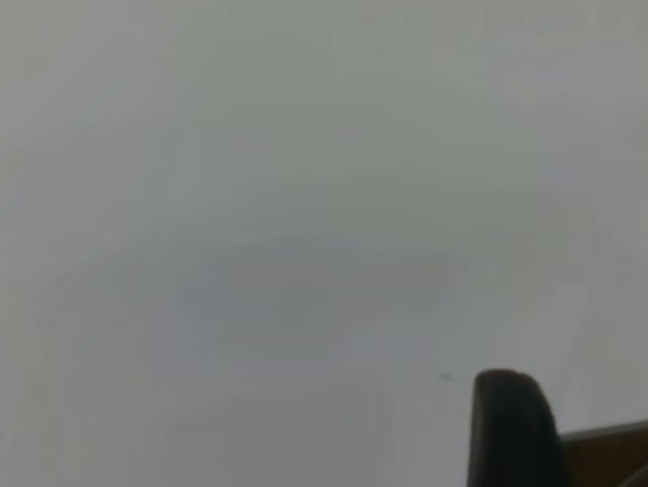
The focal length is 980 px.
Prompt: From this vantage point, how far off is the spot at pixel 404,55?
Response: Around 549 millimetres

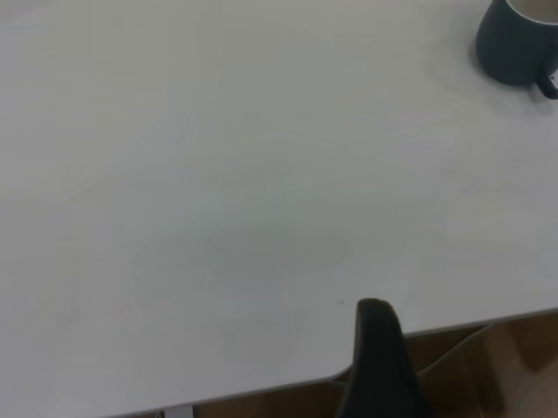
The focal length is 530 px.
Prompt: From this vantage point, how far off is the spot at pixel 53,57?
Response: Around 599 millimetres

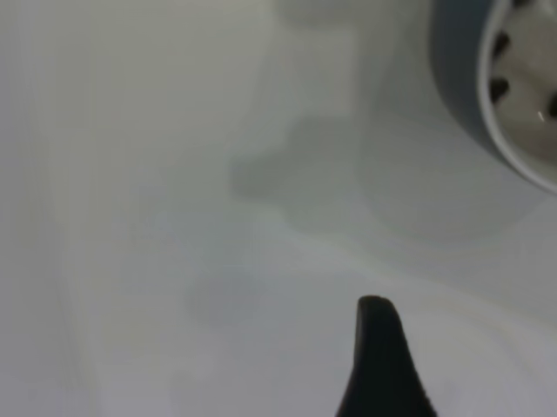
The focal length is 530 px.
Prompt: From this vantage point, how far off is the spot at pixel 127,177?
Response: Around 274 millimetres

